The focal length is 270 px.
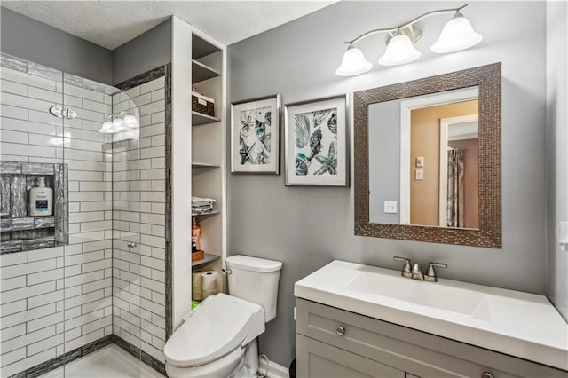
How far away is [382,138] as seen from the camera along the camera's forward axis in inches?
58.1

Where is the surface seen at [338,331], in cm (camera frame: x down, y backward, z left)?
(61, -115, -23)

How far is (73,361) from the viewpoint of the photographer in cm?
192

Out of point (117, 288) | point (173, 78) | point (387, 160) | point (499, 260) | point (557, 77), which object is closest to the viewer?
point (557, 77)

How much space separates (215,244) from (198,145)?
828 mm

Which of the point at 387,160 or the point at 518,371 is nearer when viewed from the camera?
the point at 518,371

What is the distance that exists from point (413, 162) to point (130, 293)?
7.00ft

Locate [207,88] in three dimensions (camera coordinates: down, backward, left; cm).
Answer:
(-82, -219, 63)

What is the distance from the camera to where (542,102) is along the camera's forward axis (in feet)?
3.65

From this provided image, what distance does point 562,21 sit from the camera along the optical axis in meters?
0.94

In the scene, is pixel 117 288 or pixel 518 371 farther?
pixel 117 288

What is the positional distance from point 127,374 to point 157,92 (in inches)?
79.3

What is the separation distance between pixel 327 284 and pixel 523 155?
1016 millimetres

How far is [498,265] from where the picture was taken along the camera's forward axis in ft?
3.93

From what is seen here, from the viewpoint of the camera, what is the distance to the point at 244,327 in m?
1.56

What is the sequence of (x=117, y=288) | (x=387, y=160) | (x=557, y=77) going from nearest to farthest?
(x=557, y=77) → (x=387, y=160) → (x=117, y=288)

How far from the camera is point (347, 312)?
3.71 feet

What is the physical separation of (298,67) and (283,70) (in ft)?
0.40

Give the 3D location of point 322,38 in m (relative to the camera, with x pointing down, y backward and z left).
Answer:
(-0.94, -1.67, -0.24)

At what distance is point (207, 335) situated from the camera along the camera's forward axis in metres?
1.49

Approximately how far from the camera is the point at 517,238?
3.81 ft

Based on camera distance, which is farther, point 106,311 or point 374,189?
point 106,311

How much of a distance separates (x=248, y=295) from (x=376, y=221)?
3.22ft
